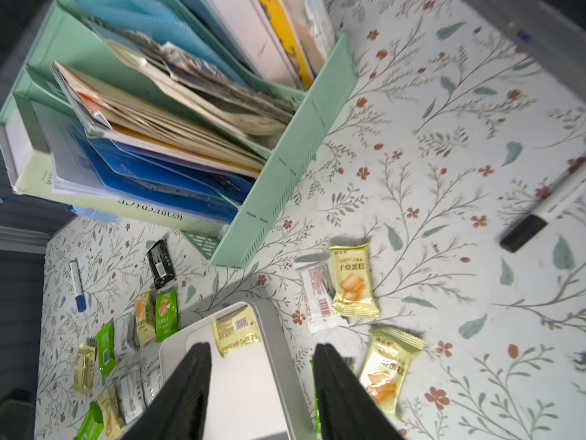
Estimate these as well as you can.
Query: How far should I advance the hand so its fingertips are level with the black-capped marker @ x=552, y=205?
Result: Looks like 15.3 centimeters.
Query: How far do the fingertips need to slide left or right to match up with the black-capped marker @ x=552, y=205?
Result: That's 27.3 centimeters to the right.
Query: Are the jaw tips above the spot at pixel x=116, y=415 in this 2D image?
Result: Yes.
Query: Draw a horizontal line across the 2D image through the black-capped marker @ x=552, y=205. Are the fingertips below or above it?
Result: The fingertips appear below the black-capped marker @ x=552, y=205 in the 2D image.
